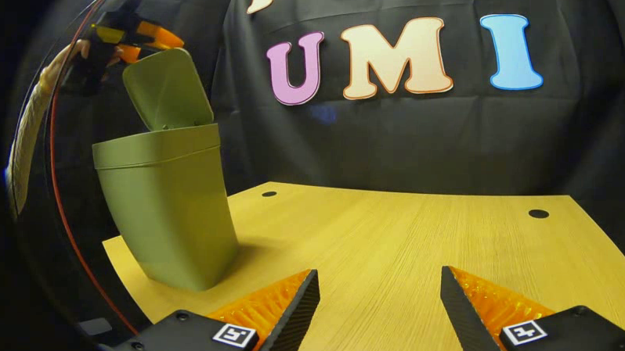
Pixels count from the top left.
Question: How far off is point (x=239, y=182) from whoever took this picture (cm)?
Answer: Approx. 113.6 centimetres

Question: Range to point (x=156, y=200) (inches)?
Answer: Approx. 11.4 inches

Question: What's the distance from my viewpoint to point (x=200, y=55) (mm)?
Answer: Approx. 1003 millimetres

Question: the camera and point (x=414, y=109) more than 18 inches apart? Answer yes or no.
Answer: Yes

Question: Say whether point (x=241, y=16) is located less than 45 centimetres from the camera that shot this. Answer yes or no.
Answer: No

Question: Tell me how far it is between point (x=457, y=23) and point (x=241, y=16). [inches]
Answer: Approx. 39.0 inches

